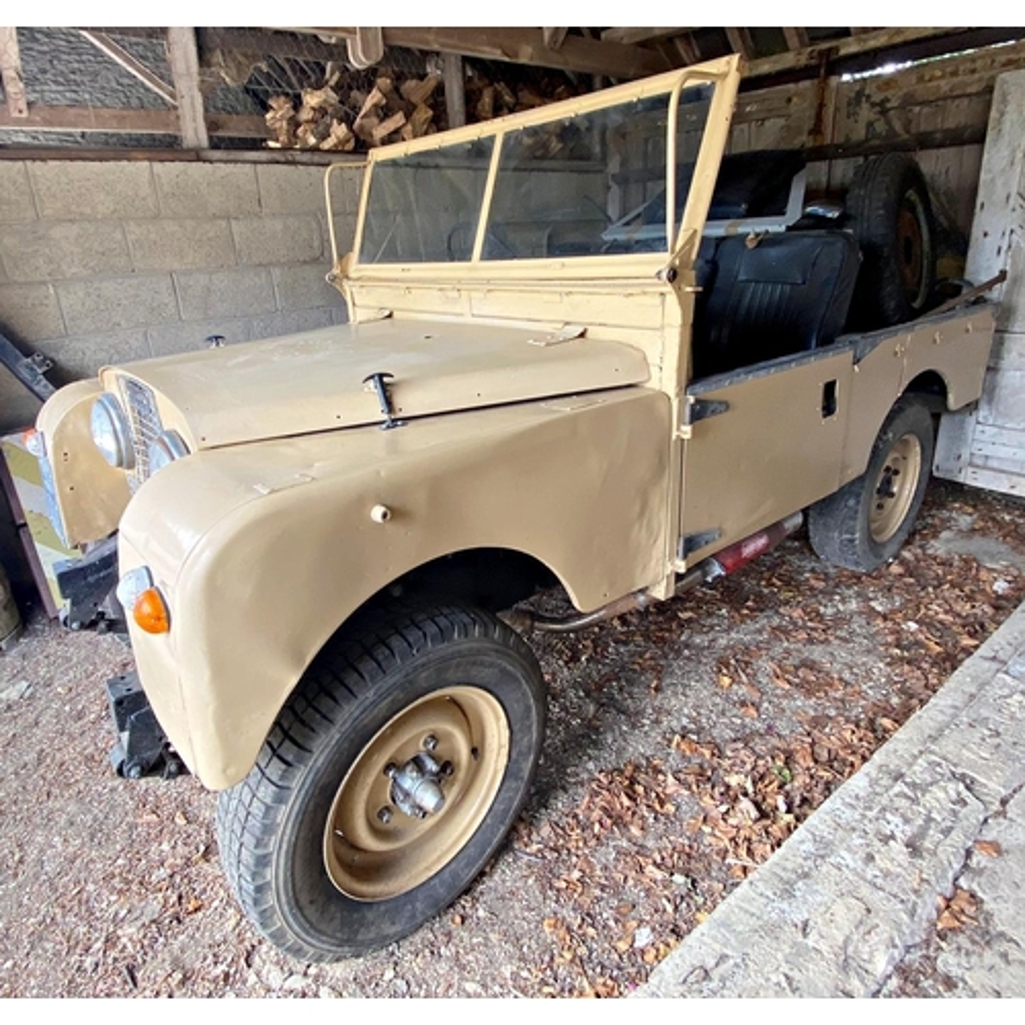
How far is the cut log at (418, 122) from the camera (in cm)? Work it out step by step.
Edges: (418, 104), (417, 137)
Actual size ≈ 20.3 cm
Size in the image = sqrt((418 - 417)^2 + (137 - 104)^2) = 33 px
Focal length ≈ 750 px
Distance from the camera = focal length * actual size / size in the image = 750 * 20.3 / 33 = 461.4 cm
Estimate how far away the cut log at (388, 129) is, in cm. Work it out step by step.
Edges: (372, 141), (404, 113)
Actual size ≈ 25.2 cm
Size in the image = sqrt((404 - 372)^2 + (141 - 113)^2) = 43 px
Distance from the camera = focal length * actual size / size in the image = 750 * 25.2 / 43 = 439.5 cm
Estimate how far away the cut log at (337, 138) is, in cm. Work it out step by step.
Edges: (320, 144), (355, 144)
Actual size ≈ 20.4 cm
Size in the image = 355 - 320 = 35 px
Distance from the camera = focal length * actual size / size in the image = 750 * 20.4 / 35 = 437.1 cm
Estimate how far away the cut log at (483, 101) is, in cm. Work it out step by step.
Edges: (484, 82), (484, 121)
Actual size ≈ 25.8 cm
Size in the image = 121 - 82 = 39 px
Distance from the camera = focal length * actual size / size in the image = 750 * 25.8 / 39 = 496.2 cm
